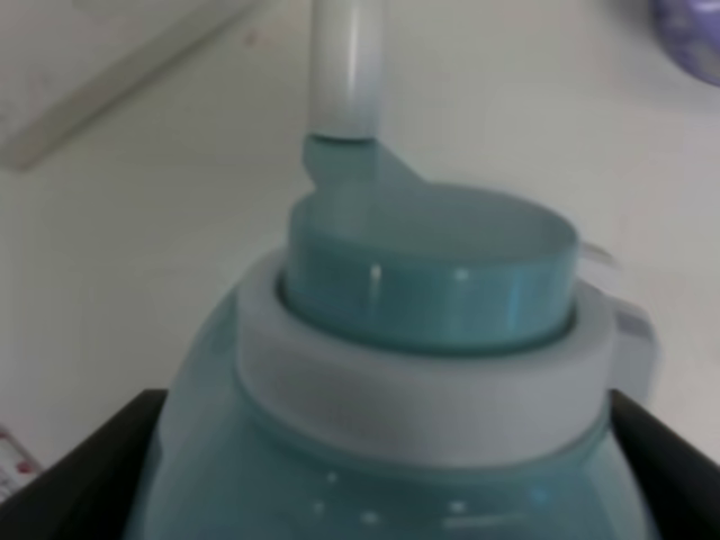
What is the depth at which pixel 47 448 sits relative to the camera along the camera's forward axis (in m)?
0.291

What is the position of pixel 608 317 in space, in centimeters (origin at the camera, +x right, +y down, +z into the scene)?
(9.4, 1.8, 26.4)

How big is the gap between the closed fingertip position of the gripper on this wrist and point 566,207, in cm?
16.6

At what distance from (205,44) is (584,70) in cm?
14.5

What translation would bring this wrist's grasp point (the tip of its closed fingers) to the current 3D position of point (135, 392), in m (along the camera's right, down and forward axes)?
(-0.096, 0.020, 0.165)

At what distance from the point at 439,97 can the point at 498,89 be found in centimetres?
2.2

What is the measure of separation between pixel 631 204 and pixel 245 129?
5.90 inches

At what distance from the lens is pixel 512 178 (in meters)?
0.260

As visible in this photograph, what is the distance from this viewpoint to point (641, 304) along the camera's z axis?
0.257 meters

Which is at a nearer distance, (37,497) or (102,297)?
(37,497)

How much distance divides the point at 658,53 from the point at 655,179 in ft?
0.149

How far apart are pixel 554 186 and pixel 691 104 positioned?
0.182 feet

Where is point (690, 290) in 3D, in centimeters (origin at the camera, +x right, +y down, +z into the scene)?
(12.0, 0.7, 25.4)

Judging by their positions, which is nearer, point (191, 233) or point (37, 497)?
point (37, 497)

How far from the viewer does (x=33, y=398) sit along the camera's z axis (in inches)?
11.44

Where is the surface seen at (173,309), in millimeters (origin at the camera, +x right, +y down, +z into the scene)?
(-77, 16, 281)

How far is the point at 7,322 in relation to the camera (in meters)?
0.290

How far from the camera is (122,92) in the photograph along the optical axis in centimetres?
27.6

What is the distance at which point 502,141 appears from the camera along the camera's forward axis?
0.852ft

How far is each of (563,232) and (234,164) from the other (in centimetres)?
13.1

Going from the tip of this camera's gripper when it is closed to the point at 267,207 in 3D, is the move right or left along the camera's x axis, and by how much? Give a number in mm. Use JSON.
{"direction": "left", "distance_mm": 41}

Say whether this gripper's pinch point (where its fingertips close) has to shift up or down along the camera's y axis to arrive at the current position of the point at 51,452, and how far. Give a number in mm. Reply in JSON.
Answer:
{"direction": "down", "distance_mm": 47}

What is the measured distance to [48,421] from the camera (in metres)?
0.290

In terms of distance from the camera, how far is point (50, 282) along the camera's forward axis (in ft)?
0.941

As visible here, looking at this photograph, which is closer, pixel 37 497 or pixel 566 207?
pixel 37 497
